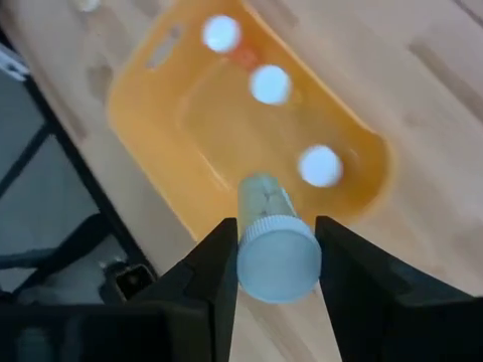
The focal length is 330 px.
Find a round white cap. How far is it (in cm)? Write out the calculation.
Location: (220, 31)
Opposite edges: (202, 34), (239, 34)
Span in pixels = 239 - 202 = 37 px
Real span ≈ 2.8 cm
Distance = focal length × real span / span in pixels = 330 × 2.8 / 37 = 25.0 cm
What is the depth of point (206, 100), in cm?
31.5
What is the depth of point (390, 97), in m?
0.258
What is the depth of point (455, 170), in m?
0.244
